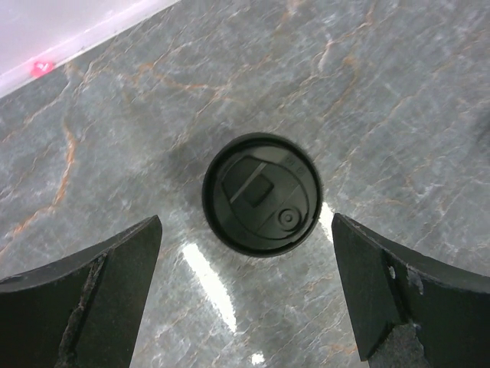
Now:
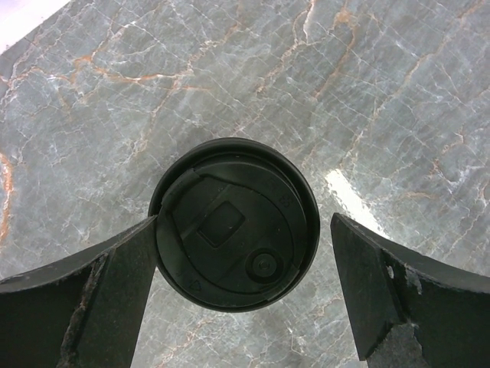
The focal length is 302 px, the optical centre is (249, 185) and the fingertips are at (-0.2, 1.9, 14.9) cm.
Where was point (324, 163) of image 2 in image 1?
[324, 169]
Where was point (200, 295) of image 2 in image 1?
[245, 242]
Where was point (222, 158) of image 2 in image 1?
[258, 145]
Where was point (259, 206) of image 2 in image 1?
[285, 178]
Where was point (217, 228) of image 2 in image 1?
[254, 193]
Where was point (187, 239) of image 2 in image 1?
[235, 202]
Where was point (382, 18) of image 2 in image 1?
[377, 65]
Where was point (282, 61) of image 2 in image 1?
[300, 87]
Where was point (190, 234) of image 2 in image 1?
[236, 198]
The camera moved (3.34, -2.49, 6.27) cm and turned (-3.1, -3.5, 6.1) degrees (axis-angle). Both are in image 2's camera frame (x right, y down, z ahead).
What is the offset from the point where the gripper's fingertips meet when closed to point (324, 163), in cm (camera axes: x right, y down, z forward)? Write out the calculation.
In image 1: (324, 169)
Lens distortion: small
Corrected for the turn = (324, 169) rotated by (3.1, 3.5, -6.1) degrees = (341, 143)
Disparity in y = 143 - 163 = -20 px
Pixels from centre = 143 - 185 = -42 px
Depth = (focal length * move down - pixels from centre * move ahead) / disparity = (302 * (-2.49) - (-42) * 6.27) / (-20) = (-751.98 - (-263.34)) / (-20) = -488.64 / (-20) = 24.4 cm
Right of the camera = (x - centre x) * depth / focal length = (324 - 249) * 24.4 / 302 = 6.1 cm
Down from the camera = (y - centre y) * depth / focal length = (163 - 185) * 24.4 / 302 = -1.8 cm
From the fingertips = (right, down, depth) - fingertips = (6.1, -1.8, 24.4) - (-0.2, 1.9, 14.9) = (6.3, -3.7, 9.5) cm
Would closing now pinch that exact spot? no
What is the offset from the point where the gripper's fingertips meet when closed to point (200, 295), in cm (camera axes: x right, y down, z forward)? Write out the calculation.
In image 1: (245, 242)
Lens distortion: small
Corrected for the turn = (245, 242) rotated by (3.1, 3.5, -6.1) degrees = (269, 224)
Disparity in y = 224 - 295 = -71 px
Pixels from centre = 224 - 185 = 39 px
Depth = (focal length * move down - pixels from centre * move ahead) / disparity = (302 * (-2.49) - 39 * 6.27) / (-71) = (-751.98 - 244.53) / (-71) = -996.51 / (-71) = 14.0 cm
Right of the camera = (x - centre x) * depth / focal length = (200 - 249) * 14.0 / 302 = -2.3 cm
Down from the camera = (y - centre y) * depth / focal length = (295 - 185) * 14.0 / 302 = 5.1 cm
From the fingertips = (right, down, depth) - fingertips = (-2.3, 5.1, 14.0) - (-0.2, 1.9, 14.9) = (-2.1, 3.2, -0.9) cm
Would closing now pinch that exact spot? maybe
